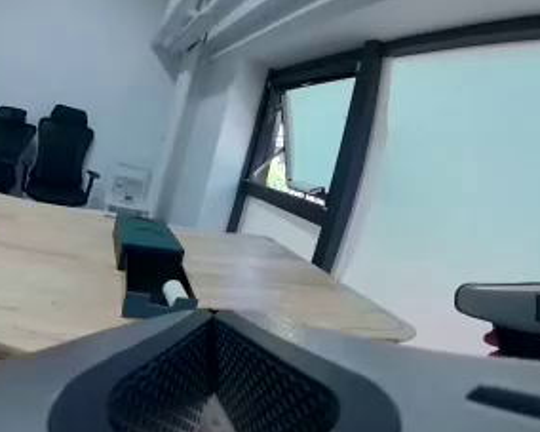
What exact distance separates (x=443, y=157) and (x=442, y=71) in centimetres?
38.7

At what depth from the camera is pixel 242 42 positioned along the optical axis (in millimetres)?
1917

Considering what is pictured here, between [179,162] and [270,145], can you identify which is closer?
[270,145]

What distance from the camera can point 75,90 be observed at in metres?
2.12

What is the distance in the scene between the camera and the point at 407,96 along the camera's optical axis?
1244 millimetres

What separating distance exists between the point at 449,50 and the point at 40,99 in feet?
9.97

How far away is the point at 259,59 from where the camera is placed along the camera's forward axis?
1.89 meters

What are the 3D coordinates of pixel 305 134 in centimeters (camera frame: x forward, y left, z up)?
(203.7, -26.5, 58.5)

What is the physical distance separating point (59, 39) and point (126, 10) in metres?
0.73

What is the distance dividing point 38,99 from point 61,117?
0.971 ft

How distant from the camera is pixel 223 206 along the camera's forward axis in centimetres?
213.3

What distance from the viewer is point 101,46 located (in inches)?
84.19

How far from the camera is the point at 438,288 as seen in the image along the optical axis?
42.76 inches

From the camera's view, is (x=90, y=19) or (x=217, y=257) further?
(x=90, y=19)

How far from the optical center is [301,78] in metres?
1.75

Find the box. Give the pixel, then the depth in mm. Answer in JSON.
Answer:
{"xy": [151, 259], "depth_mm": 649}

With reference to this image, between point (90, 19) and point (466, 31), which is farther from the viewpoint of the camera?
point (90, 19)

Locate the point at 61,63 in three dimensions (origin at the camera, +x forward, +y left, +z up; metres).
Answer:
(1.969, 1.891, 1.380)
